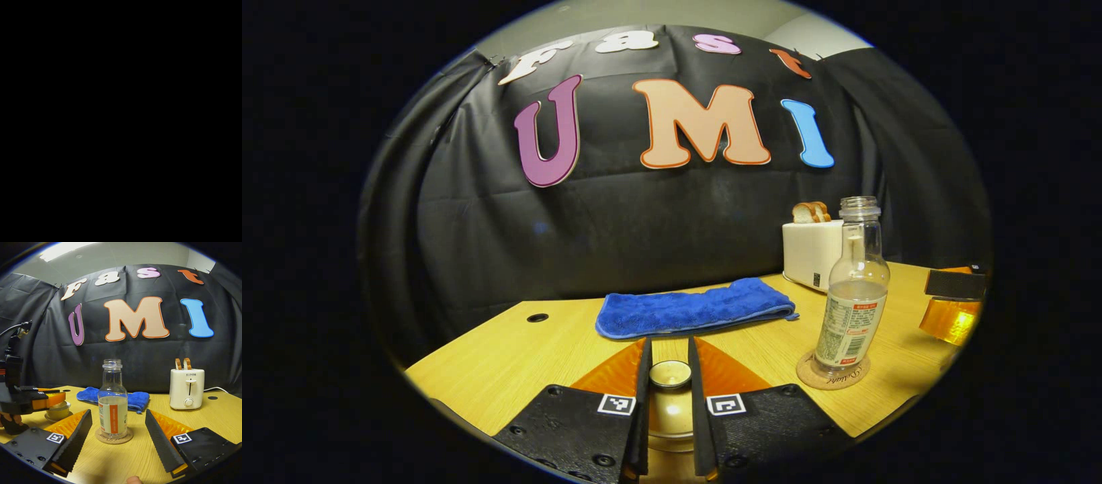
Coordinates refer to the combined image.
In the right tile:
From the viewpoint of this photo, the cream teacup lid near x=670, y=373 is 10.4 centimeters away.
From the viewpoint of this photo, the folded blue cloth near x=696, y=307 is 32.8 centimeters away.
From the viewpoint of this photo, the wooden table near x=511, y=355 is 21.9 centimeters away.
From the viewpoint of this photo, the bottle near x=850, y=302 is 12.2 centimeters away.
